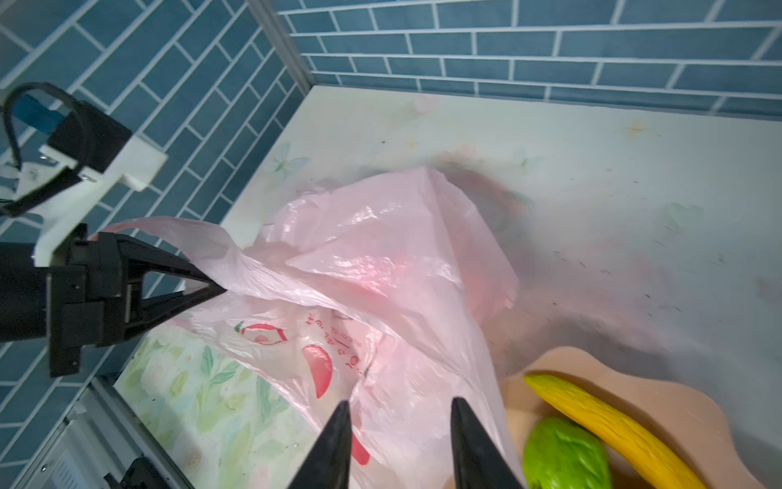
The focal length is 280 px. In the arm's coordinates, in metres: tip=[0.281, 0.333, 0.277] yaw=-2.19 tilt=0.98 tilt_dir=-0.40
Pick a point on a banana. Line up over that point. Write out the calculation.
Banana: at (609, 427)
Spot straight below the gripper: (463, 408)
Offset right in the picture ≈ 0.124 m
Offset up in the picture ≈ -0.014 m
Picture right, in the arm's axes = (cos(yaw), sin(yaw)) = (cos(-2.19), sin(-2.19)) = (-0.580, -0.814)
Picture up, in the arm's axes = (-sin(yaw), cos(yaw)) = (0.814, -0.580)
Move = offset right × picture right + offset up × picture up = 0.124 × (-0.580, -0.814) + (-0.014) × (0.814, -0.580) = (-0.083, -0.093) m
Target = tip + move = (0.281, 0.333) + (-0.083, -0.093) = (0.198, 0.240) m
Distance to move = √((-0.083)² + (-0.093)²) = 0.125 m
Lined up already (within 0.02 m)? 0.125 ≥ 0.02, so no
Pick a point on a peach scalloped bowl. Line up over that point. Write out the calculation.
Peach scalloped bowl: at (677, 402)
Spot straight below the gripper: (463, 408)
Offset right in the picture ≈ 0.181 m
Offset up in the picture ≈ 0.003 m
Picture right, in the arm's axes = (cos(yaw), sin(yaw)) = (cos(-2.19), sin(-2.19)) = (-0.580, -0.814)
Picture up, in the arm's axes = (-sin(yaw), cos(yaw)) = (0.814, -0.580)
Move = offset right × picture right + offset up × picture up = 0.181 × (-0.580, -0.814) + 0.003 × (0.814, -0.580) = (-0.103, -0.149) m
Target = tip + move = (0.281, 0.333) + (-0.103, -0.149) = (0.178, 0.184) m
Distance to move = √((-0.103)² + (-0.149)²) = 0.181 m
Lined up already (within 0.02 m)? 0.181 ≥ 0.02, so no
